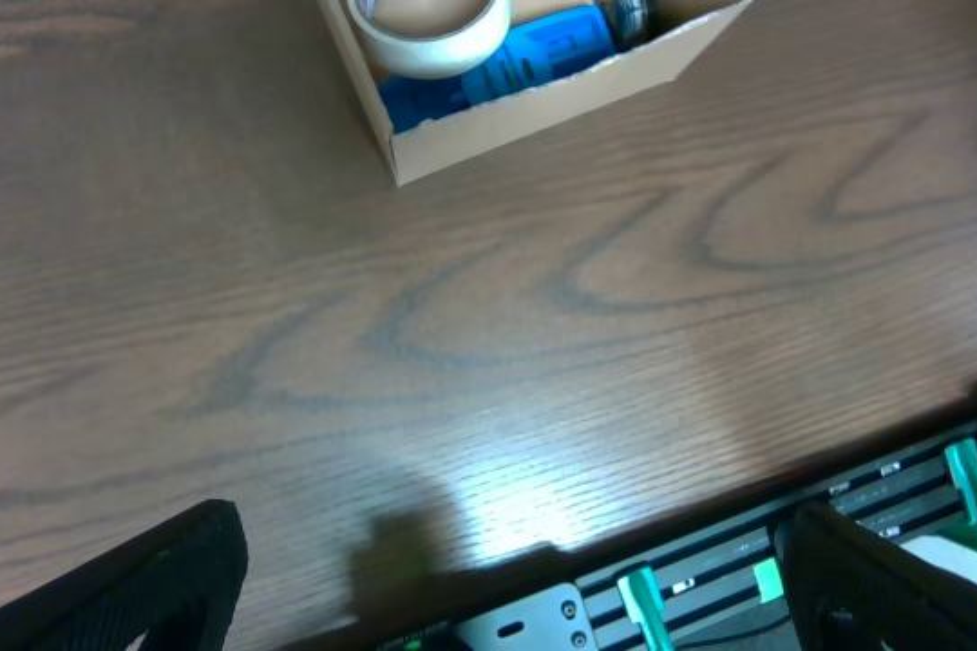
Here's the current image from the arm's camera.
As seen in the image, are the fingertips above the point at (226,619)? yes
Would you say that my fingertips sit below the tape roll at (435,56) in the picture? yes
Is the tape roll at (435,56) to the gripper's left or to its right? left
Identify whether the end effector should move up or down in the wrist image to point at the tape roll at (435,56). up
